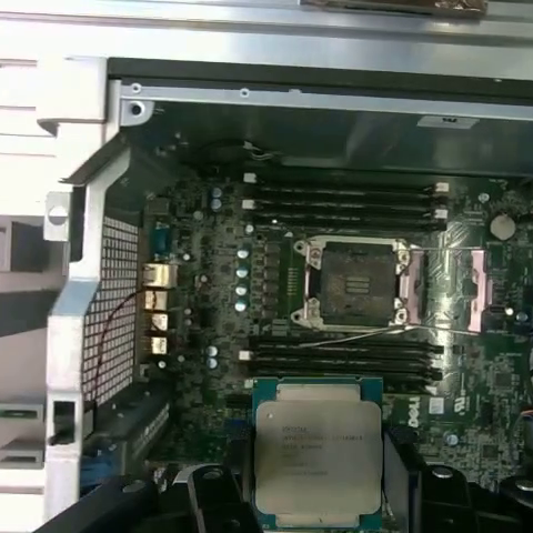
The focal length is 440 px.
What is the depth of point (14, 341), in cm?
35.8
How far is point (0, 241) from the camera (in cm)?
35.8
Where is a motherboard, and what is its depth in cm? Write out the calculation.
Position in the image: (313, 272)
Endpoints: (146, 313), (527, 335)
Span in pixels = √((527 - 146)² + (335 - 313)²) = 382 px
True span ≈ 30.3 cm
Distance = focal length · true span / span in pixels = 440 · 30.3 / 382 = 34.9 cm
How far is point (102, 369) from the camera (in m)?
0.26
